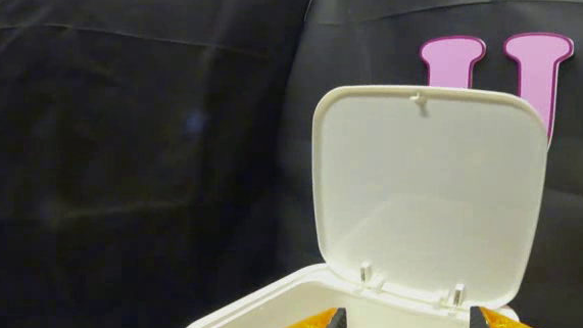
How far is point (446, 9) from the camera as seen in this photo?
58.8 cm

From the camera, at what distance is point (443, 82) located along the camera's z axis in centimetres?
59.6

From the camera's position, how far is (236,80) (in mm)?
887

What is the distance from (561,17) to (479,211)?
500 mm

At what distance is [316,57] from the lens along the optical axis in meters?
0.942

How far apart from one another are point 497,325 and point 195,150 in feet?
2.784

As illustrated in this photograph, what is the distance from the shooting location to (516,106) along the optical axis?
0.193 metres

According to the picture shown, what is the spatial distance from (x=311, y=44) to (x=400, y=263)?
0.850m

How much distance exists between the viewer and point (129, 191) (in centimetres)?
80.2

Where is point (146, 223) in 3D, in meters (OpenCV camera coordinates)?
(-0.402, 0.161, 0.830)

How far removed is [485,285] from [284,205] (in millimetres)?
802

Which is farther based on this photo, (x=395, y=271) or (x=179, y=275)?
(x=179, y=275)

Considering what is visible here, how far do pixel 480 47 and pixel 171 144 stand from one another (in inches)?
29.65

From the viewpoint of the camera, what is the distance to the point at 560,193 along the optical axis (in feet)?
1.429

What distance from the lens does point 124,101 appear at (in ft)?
2.509

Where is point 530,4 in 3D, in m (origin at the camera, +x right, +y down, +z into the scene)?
(0.407, -0.364, 0.449)

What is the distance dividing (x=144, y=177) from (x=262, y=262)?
1.513 ft

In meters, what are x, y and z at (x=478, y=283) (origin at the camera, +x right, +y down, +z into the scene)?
(0.151, 0.114, 0.231)

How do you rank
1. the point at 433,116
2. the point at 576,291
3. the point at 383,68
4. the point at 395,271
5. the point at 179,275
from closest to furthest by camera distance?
1. the point at 433,116
2. the point at 395,271
3. the point at 576,291
4. the point at 383,68
5. the point at 179,275

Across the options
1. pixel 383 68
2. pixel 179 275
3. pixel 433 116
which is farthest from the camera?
pixel 179 275

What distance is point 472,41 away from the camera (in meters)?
0.542

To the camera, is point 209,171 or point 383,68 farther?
point 209,171

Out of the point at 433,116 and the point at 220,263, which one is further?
the point at 220,263
